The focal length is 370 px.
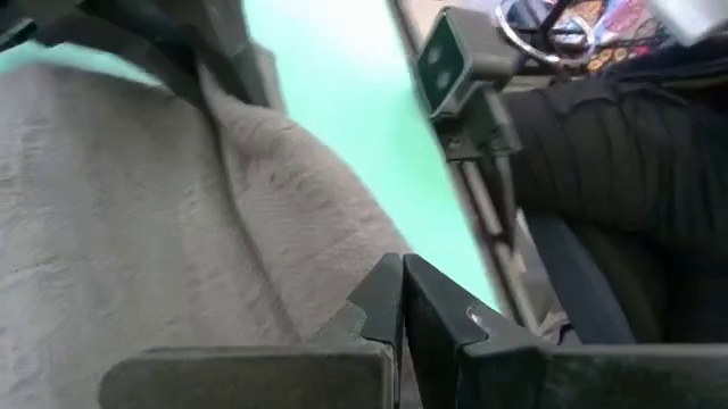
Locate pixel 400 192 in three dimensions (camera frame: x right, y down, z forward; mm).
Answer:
(16, -8, 180)

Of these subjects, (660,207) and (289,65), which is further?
(660,207)

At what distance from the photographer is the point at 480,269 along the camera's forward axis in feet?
0.540

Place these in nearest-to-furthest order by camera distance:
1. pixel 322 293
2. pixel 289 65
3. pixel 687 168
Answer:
pixel 322 293 → pixel 289 65 → pixel 687 168

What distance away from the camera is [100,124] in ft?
0.546

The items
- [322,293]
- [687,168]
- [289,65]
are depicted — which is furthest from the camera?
[687,168]

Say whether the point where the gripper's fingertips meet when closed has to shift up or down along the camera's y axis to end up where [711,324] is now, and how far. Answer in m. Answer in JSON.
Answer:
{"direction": "down", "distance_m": 0.108}

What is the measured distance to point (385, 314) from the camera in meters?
0.069

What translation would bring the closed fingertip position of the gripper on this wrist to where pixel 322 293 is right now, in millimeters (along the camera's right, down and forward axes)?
(-24, 8, 9)

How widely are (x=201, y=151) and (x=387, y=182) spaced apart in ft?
0.286

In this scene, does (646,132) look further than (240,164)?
Yes

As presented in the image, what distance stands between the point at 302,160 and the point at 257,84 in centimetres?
4.0

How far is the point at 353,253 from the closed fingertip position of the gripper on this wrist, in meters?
0.016

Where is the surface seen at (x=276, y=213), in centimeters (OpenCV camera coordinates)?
(-3.1, 0.2, 12.8)

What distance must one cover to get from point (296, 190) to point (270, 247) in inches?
0.86

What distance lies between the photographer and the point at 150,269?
14.5 centimetres

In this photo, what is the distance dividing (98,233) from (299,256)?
0.307 feet

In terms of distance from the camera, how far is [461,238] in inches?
6.74

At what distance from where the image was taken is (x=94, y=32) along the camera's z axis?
0.126 m

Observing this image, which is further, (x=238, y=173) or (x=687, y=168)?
(x=687, y=168)

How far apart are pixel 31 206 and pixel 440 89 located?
19.1 cm

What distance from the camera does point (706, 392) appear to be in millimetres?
36

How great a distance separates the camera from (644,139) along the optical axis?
1.334 feet

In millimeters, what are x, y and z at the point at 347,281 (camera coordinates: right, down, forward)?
(-6, 22, 114)

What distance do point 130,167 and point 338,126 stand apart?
0.099 metres

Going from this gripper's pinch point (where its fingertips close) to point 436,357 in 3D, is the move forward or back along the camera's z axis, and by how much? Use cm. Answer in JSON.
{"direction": "back", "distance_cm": 3.8}

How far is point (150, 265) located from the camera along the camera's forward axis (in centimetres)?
14.5
